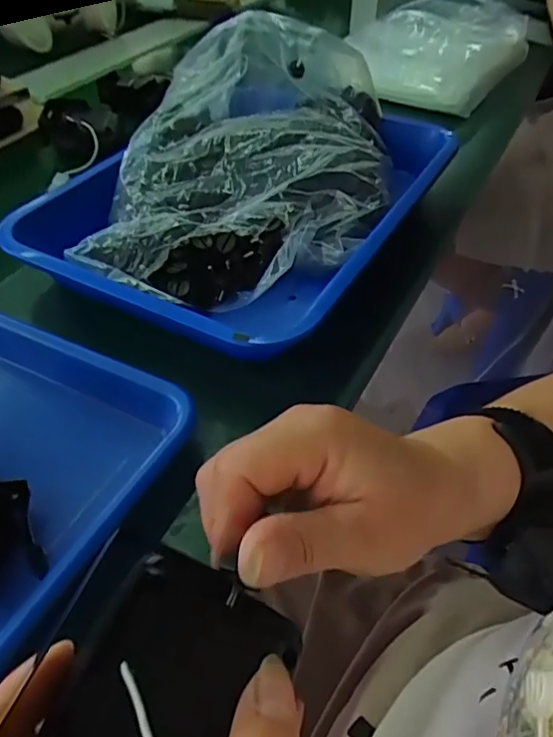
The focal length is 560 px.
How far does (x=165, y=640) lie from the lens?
172 millimetres

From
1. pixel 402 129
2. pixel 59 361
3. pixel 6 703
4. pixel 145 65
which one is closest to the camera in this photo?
pixel 6 703

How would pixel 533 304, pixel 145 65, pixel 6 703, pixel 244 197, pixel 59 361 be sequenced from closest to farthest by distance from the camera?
pixel 6 703 < pixel 59 361 < pixel 244 197 < pixel 145 65 < pixel 533 304

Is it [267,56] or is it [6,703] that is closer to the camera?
[6,703]

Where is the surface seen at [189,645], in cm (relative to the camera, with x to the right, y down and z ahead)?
(-2.7, 8.6, 17.2)

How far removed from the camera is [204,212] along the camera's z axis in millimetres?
459

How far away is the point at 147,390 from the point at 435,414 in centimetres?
56.5

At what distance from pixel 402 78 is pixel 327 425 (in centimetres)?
64.1

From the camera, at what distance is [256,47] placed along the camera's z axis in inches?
21.88

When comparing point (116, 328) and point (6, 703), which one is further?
point (116, 328)

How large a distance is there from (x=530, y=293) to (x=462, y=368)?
25.1 cm

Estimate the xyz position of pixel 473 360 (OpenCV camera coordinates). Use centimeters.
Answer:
(42.5, -1.8, 119.8)

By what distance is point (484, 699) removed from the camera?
0.25m

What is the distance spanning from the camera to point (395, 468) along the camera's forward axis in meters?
0.21

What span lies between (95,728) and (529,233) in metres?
0.93

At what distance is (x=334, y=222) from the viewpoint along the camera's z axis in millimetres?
437

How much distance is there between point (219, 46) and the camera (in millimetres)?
577

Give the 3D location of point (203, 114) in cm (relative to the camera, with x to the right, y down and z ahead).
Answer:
(-7.7, -27.0, 58.9)

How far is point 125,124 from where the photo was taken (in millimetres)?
679

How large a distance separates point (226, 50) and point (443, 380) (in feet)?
2.85

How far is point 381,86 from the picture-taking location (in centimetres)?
71.5

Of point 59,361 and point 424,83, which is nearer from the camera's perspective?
point 59,361

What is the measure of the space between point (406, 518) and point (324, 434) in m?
0.04
